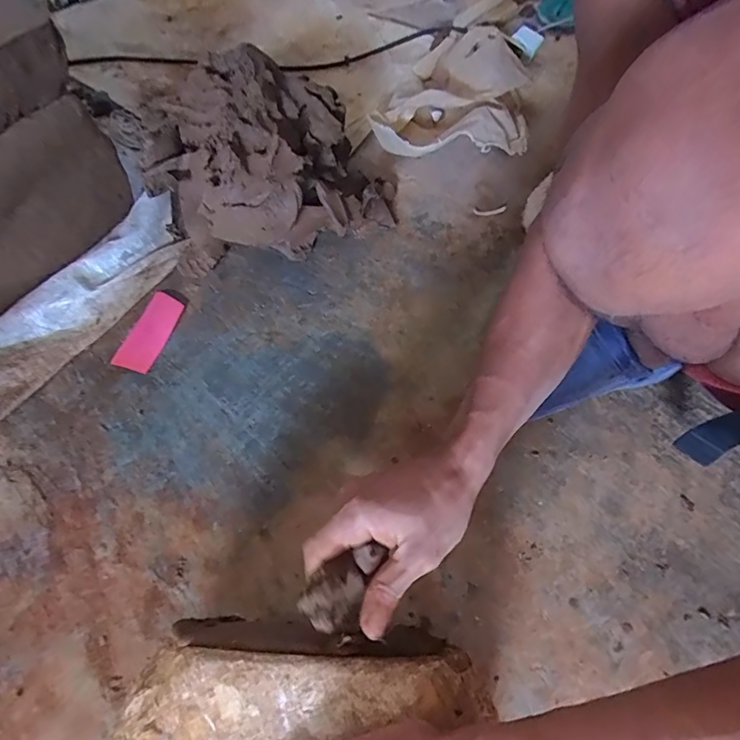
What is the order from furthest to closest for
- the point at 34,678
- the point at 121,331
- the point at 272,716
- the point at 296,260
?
the point at 296,260
the point at 121,331
the point at 34,678
the point at 272,716

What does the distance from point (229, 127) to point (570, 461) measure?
1.753ft

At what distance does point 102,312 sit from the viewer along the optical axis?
0.58 meters

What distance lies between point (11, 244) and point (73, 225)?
0.07 m

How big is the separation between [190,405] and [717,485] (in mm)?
589

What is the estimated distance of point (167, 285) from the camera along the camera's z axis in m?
0.60

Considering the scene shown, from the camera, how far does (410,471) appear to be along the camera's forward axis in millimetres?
350

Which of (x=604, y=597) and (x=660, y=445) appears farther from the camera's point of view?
(x=660, y=445)

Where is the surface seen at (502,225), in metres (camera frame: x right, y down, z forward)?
(0.186, -0.203, 0.648)

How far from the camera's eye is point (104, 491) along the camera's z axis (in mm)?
487

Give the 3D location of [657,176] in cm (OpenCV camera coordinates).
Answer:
(9.3, -6.3, 15.0)

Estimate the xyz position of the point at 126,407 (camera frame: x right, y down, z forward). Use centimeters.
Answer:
(-27.9, 4.3, 53.0)

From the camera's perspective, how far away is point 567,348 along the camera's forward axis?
0.39 meters

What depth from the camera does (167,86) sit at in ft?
2.52

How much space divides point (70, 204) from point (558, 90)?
0.76 meters

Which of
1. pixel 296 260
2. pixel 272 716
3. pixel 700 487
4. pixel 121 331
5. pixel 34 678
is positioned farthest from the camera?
pixel 296 260

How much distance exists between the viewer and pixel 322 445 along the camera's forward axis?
1.690ft

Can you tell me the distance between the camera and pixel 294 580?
44.9 centimetres

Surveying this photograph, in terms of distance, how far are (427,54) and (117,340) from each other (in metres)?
0.67

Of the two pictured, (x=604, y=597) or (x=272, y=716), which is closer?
(x=272, y=716)

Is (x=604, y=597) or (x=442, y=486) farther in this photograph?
(x=604, y=597)

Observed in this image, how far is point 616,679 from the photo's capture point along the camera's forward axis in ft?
1.37

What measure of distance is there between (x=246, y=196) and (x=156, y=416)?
268 mm
